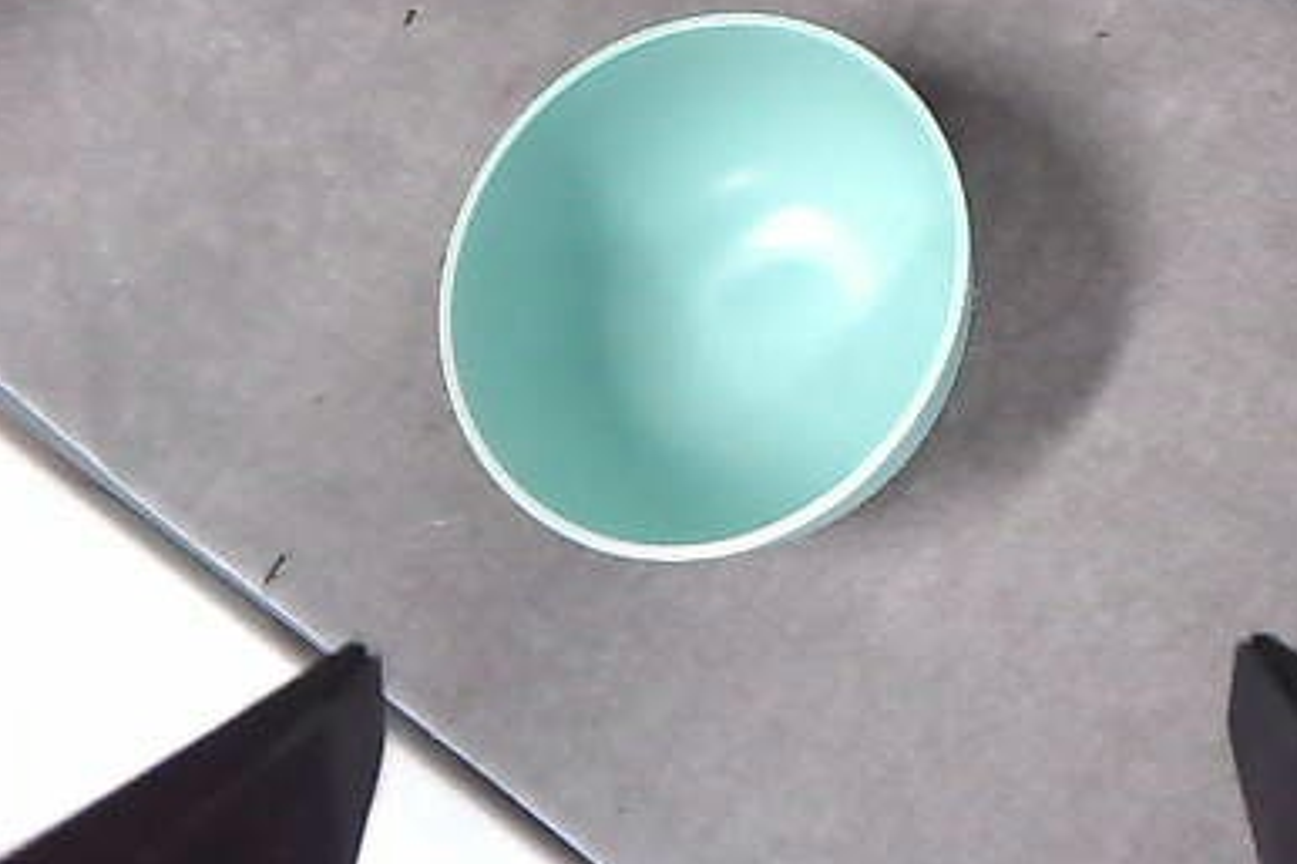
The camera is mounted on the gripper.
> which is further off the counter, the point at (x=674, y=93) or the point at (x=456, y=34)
It's the point at (x=674, y=93).
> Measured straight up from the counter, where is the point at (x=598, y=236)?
Its height is 0.021 m.
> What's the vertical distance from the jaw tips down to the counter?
The drop is 0.210 m.
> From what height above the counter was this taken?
The camera is at 0.330 m.
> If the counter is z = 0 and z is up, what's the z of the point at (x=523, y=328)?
It's 0.028 m up.
